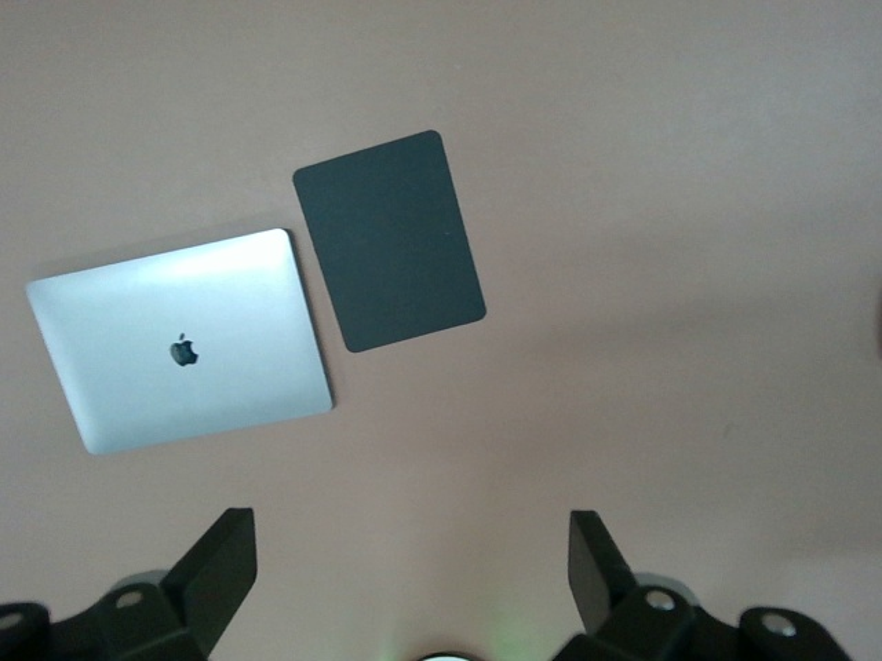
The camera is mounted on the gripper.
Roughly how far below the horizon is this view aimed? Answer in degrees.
78
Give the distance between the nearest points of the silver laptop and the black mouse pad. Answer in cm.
2.0
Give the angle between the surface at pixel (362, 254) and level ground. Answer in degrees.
0
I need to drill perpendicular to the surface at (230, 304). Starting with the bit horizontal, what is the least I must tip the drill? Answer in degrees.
89
